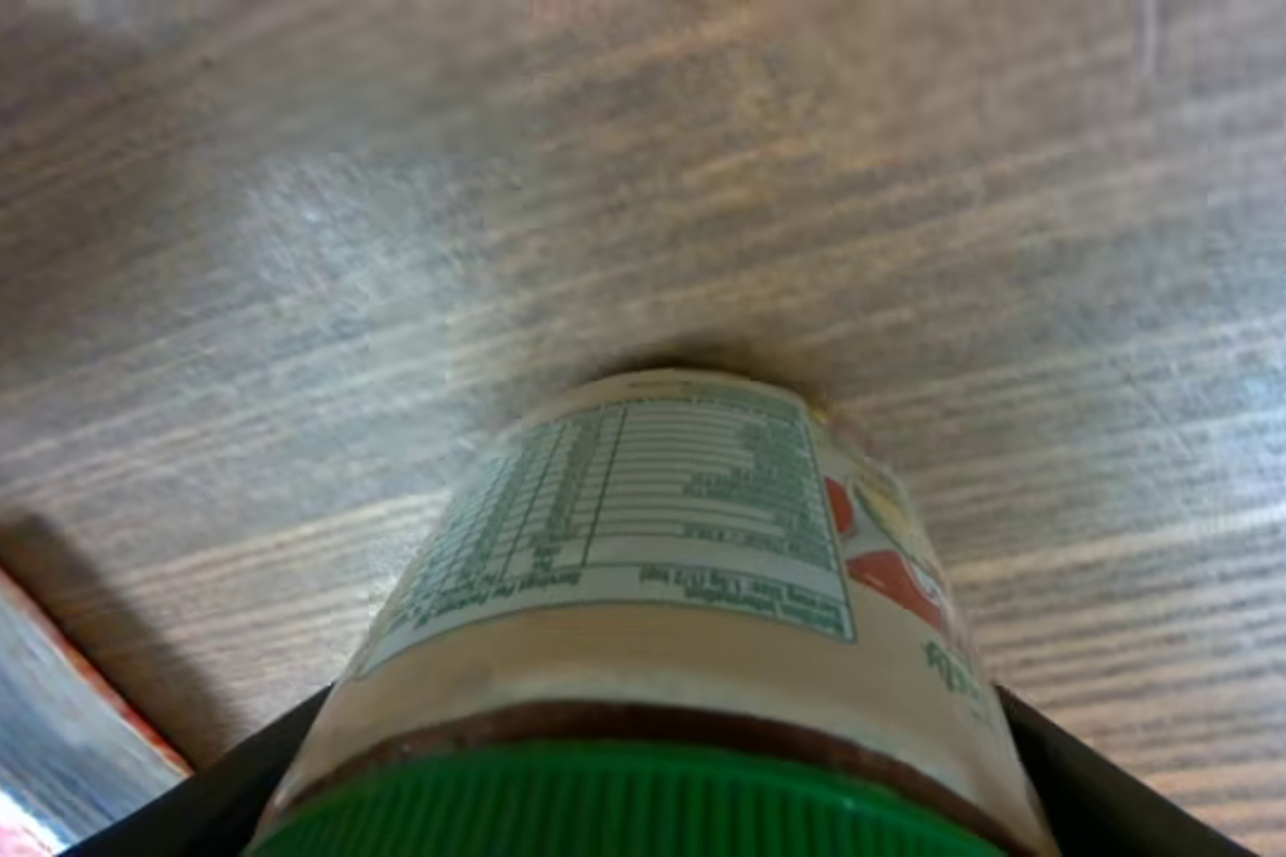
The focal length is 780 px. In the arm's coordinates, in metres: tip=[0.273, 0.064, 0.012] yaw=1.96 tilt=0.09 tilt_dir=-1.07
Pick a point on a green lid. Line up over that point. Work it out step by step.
Green lid: at (639, 805)
Spot straight below the gripper: (681, 587)
Offset right in the image ≈ 0.002 m
Offset up in the image ≈ 0.028 m (as if seen from straight overhead; perspective puts the point's pixel below the landing spot)
Image right, in the arm's axes = (cos(yaw), sin(yaw)) = (cos(1.96), sin(1.96)) = (-0.379, 0.925)
Image up, in the arm's axes = (-sin(yaw), cos(yaw)) = (-0.925, -0.379)
Move = offset right * image right + offset up * image up = 0.002 * (-0.379, 0.925) + 0.028 * (-0.925, -0.379) = (-0.027, -0.009) m
Target = tip + move = (0.273, 0.064) + (-0.027, -0.009) = (0.246, 0.055) m
Distance to move = sqrt((-0.027)^2 + (-0.009)^2) = 0.028 m
Lined up already (within 0.02 m)? 0.028 >= 0.02, so no
